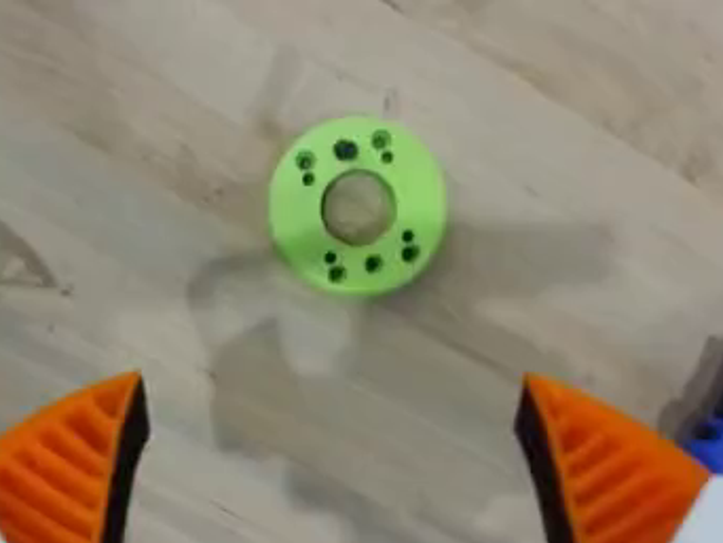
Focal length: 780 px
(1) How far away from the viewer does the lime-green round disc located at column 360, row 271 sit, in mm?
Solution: 392 millimeters
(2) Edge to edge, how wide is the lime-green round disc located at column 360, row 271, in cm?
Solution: 8.8 centimeters
